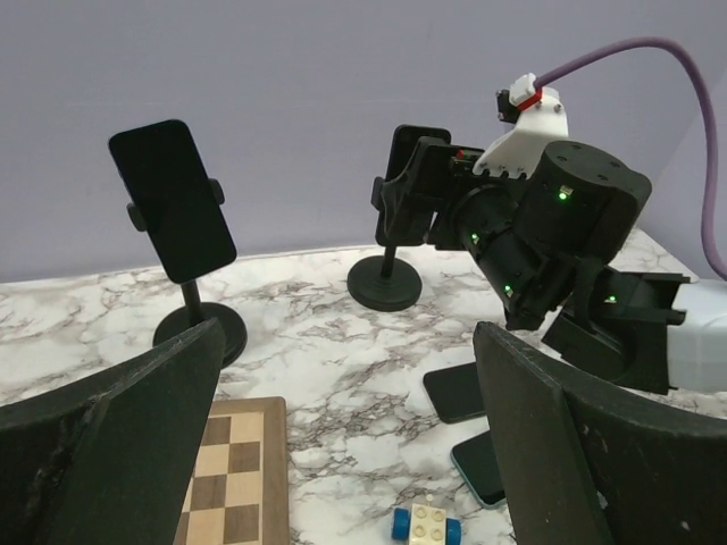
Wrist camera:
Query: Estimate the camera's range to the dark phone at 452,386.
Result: approximately 54.1 cm
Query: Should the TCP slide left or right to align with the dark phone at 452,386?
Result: right
